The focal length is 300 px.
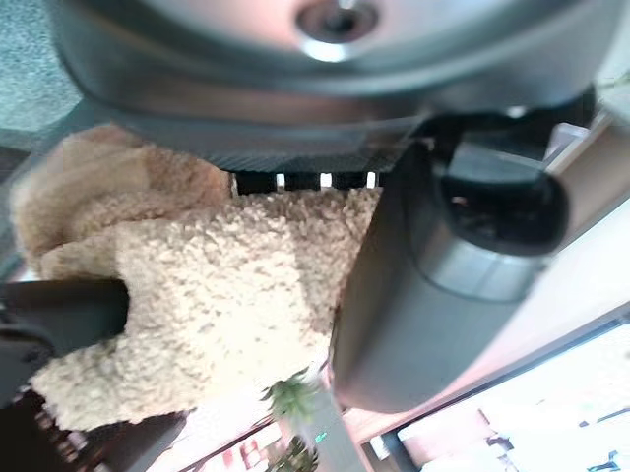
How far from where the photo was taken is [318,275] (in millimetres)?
100

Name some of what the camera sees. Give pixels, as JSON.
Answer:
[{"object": "cloth", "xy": [207, 296]}]

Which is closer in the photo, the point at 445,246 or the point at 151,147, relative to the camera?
the point at 445,246

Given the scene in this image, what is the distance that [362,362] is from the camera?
79 mm

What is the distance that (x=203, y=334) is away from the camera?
0.098 metres

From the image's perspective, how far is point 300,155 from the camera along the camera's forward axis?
70 mm

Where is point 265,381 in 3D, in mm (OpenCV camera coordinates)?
(-25, 50, 114)

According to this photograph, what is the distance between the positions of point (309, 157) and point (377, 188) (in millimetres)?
32

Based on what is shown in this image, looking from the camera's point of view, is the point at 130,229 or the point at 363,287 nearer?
the point at 363,287

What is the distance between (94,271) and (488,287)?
4.88 inches

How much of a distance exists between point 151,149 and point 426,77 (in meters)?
0.112

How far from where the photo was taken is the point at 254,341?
0.105 m

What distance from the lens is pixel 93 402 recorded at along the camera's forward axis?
105 mm

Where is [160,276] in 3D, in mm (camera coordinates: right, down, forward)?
(-53, 9, 93)

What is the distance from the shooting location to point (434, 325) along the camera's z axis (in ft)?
0.202

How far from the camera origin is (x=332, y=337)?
0.104m

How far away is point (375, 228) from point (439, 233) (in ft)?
0.057
